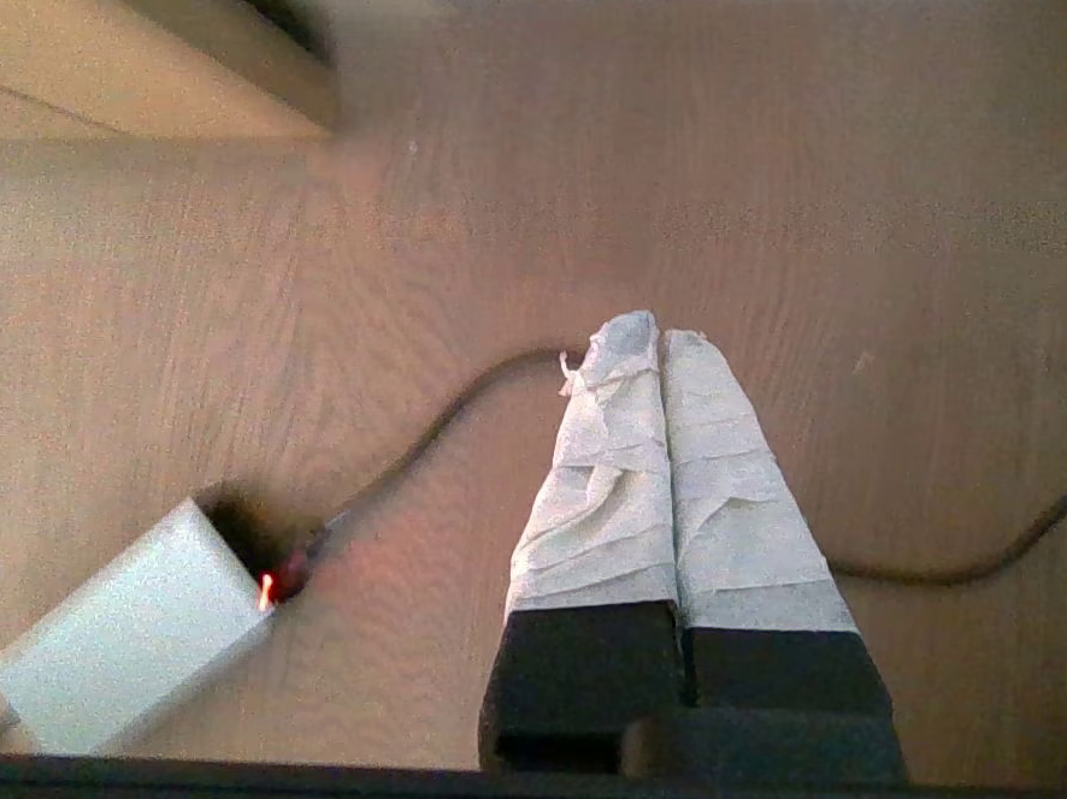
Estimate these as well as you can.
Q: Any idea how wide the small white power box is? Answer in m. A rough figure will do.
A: About 0.11 meters
